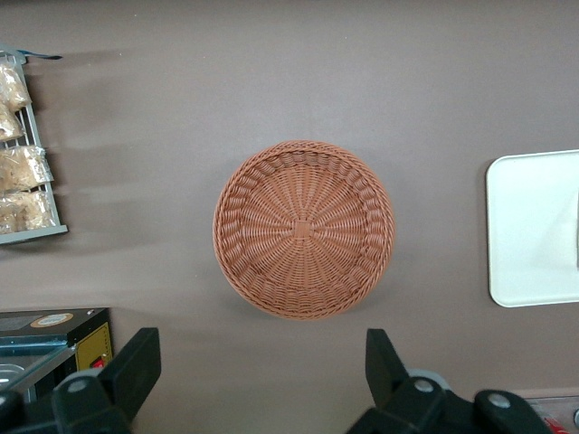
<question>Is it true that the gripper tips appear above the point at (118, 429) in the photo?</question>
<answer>Yes.</answer>
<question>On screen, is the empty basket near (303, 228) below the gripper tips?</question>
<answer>No.</answer>
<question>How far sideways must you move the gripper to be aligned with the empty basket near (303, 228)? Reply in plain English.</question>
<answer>That's 3.5 cm to the right.</answer>
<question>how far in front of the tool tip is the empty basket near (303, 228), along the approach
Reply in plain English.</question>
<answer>About 44.5 cm, forward only.</answer>
